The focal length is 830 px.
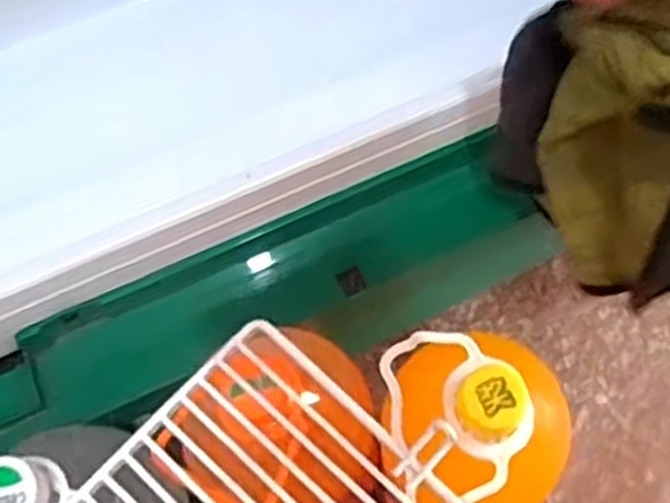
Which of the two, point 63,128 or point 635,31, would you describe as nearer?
point 635,31

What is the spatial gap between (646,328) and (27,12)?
0.553 meters

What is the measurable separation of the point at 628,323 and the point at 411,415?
0.376m

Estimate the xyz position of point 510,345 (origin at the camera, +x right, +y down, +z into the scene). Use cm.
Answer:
(9.6, 5.1, 44.6)

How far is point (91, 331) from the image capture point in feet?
1.828

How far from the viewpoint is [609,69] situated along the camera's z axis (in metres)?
0.343

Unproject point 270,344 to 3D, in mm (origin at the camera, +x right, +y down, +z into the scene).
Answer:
(-29, 42, 392)

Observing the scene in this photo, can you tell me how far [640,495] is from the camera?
67.7cm

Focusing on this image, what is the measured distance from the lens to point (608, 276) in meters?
0.481

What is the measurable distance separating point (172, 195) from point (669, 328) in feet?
1.480

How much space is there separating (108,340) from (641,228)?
0.343m

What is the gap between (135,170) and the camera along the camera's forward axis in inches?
21.68

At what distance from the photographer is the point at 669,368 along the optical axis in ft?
2.328

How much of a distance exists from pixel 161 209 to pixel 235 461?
0.778 ft

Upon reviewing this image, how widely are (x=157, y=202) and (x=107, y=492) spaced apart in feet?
0.764

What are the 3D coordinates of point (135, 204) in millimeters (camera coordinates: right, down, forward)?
(-129, -31, 559)

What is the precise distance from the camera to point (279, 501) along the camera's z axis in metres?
0.369

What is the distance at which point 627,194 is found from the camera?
0.423 m

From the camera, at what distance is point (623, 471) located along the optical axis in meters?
0.685
